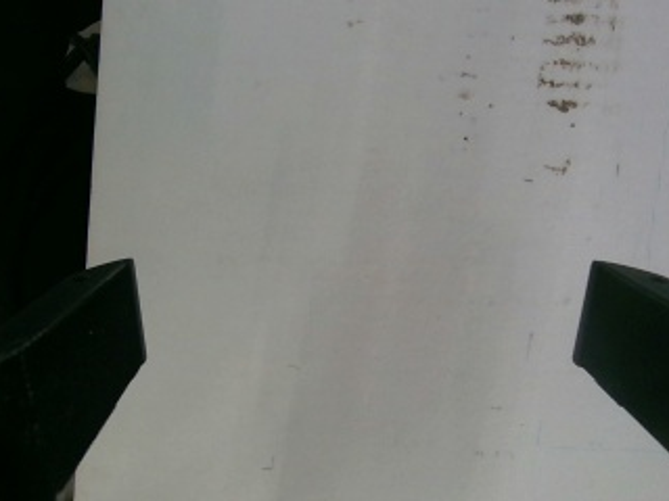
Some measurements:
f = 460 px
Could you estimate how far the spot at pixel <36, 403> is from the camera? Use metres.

0.060 metres

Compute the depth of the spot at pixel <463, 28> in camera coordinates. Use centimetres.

23.4 centimetres

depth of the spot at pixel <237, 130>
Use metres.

0.222 metres

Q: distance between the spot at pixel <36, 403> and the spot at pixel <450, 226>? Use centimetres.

21.0 centimetres

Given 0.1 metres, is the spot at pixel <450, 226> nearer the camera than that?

No

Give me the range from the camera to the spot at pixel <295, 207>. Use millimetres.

229 millimetres

